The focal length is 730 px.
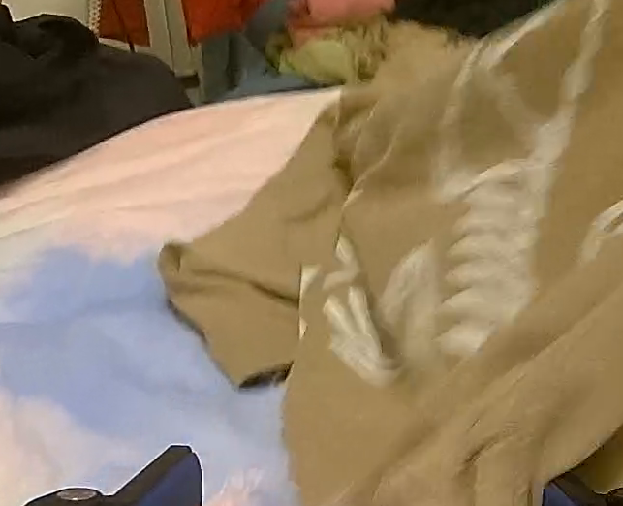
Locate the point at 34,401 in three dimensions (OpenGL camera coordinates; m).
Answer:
(-0.136, -0.071, -0.331)

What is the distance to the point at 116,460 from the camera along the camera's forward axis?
0.947ft

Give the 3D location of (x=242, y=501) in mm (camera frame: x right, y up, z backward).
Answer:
(-26, -92, -258)

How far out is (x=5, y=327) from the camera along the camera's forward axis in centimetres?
39.5

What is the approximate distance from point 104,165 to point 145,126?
0.079 meters

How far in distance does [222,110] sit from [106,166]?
0.136m

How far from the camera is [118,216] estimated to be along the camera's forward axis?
50.2 cm

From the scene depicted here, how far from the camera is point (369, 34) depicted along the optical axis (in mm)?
1338

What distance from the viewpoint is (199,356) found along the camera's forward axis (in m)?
0.348

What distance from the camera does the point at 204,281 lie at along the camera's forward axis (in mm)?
381

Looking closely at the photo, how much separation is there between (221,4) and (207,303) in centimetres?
101.8

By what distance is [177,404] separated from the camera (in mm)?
316

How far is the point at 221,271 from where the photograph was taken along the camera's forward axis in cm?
38.3

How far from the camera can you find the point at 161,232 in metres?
0.479

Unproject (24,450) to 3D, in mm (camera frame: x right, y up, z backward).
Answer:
(-130, -87, -300)

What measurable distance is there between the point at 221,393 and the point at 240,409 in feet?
0.052
